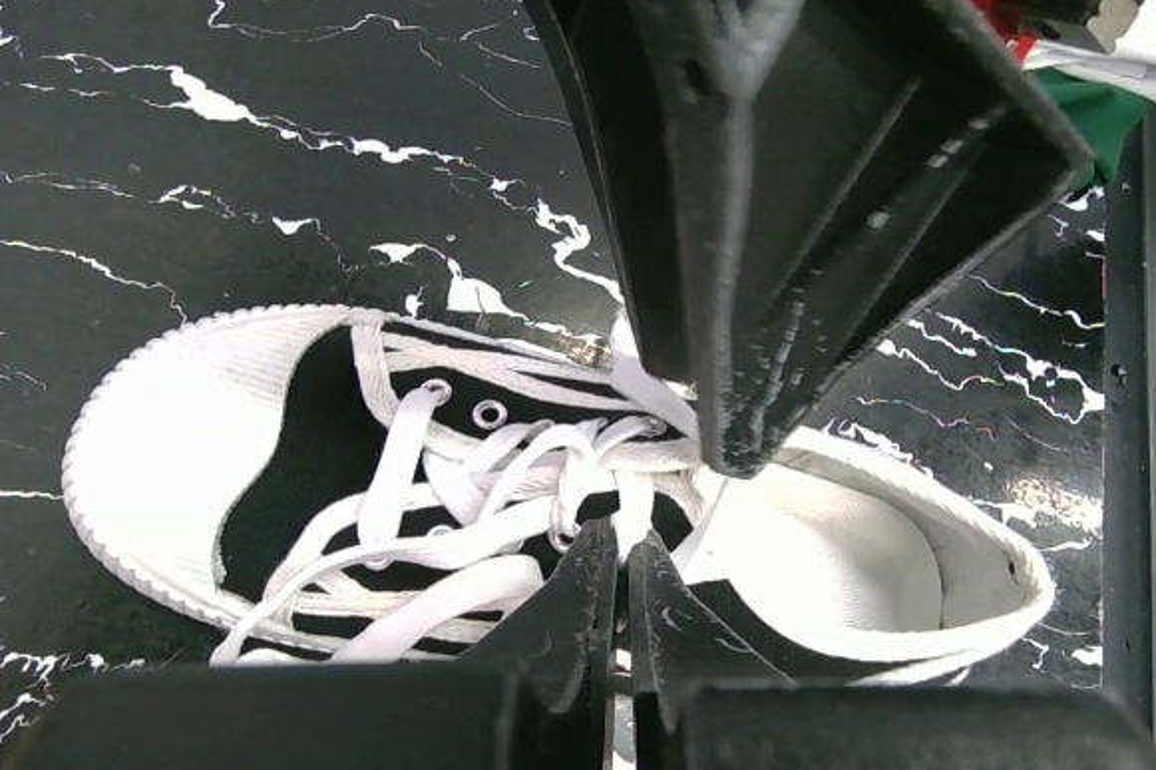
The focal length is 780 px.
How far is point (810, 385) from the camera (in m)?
0.14
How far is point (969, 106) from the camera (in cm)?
10.8
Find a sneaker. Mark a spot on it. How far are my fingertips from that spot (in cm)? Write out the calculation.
Where the fingertips would meet: at (629, 547), depth ~ 14.9 cm
Sneaker: at (351, 484), depth ~ 18.8 cm
Ahead = object depth - fingertip depth = 18.8 - 14.9 = 3.9 cm
Right of the fingertips ~ -6.8 cm
Down from the fingertips ~ -1.0 cm
Distance = sqrt(ahead**2 + right**2 + down**2) = sqrt(3.9**2 + (-6.8)**2 + (-1.0)**2) = 7.9 cm
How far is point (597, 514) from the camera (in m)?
0.17
